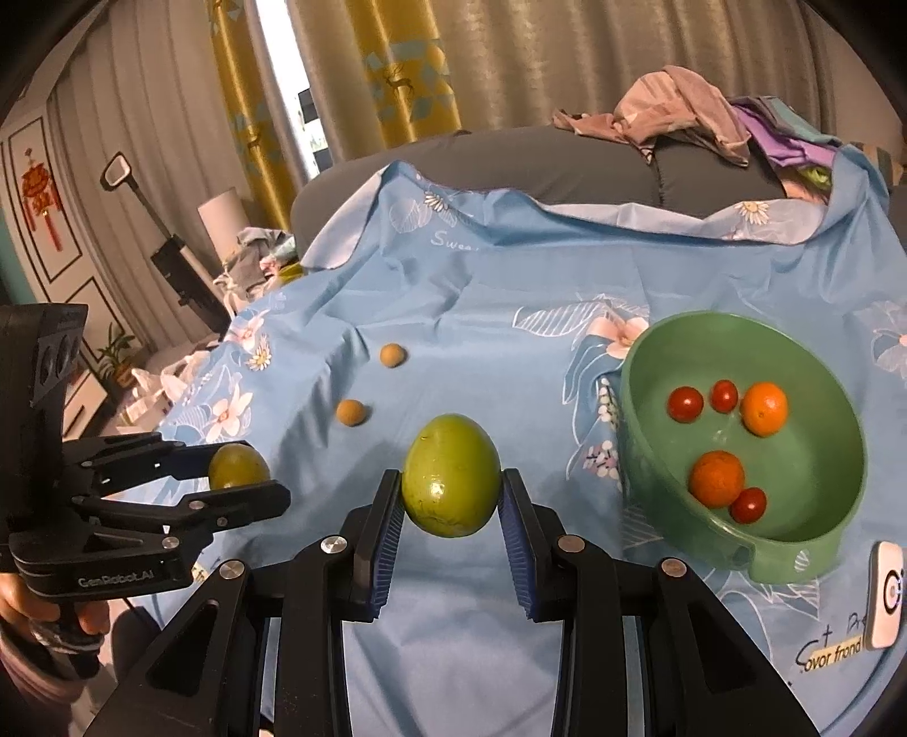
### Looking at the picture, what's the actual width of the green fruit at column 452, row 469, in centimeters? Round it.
3 cm

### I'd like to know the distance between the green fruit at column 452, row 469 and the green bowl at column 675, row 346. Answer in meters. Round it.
0.23 m

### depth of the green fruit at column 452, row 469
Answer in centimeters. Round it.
10 cm

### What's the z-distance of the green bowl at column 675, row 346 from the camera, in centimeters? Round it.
24 cm

